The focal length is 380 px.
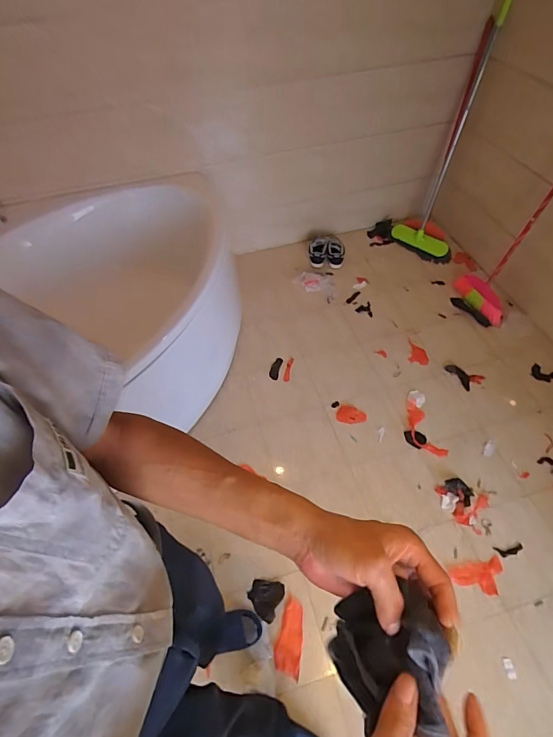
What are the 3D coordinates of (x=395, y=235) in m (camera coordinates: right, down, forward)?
(0.711, -0.790, 2.281)

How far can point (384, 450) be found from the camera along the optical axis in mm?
1571

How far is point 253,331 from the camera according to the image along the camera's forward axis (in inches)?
73.99

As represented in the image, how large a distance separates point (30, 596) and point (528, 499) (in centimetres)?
163.3

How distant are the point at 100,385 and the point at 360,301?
178.8 centimetres

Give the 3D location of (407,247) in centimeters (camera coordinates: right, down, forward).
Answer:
(76.7, -71.1, 224.6)

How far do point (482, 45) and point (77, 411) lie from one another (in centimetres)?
227.3

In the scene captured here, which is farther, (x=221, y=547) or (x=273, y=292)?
(x=273, y=292)

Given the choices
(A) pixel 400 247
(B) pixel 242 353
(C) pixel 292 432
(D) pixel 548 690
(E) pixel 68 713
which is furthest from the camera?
(A) pixel 400 247

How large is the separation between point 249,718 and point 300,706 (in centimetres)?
50.4

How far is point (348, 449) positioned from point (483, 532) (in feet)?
1.801

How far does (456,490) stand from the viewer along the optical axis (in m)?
1.438

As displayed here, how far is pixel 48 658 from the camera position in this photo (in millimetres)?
243

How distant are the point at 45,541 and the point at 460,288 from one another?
2.111m

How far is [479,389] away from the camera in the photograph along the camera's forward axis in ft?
5.613

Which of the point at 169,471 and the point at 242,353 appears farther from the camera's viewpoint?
the point at 242,353

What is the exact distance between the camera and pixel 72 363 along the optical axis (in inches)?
13.29

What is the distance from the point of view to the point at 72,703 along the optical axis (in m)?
0.265

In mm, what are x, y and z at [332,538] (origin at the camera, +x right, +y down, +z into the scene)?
(47, 142, 320)

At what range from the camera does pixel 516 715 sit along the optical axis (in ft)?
3.463

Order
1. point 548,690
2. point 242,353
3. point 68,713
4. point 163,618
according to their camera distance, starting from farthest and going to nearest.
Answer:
1. point 242,353
2. point 548,690
3. point 163,618
4. point 68,713

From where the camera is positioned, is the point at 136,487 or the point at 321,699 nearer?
the point at 136,487

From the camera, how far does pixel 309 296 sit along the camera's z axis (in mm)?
2039
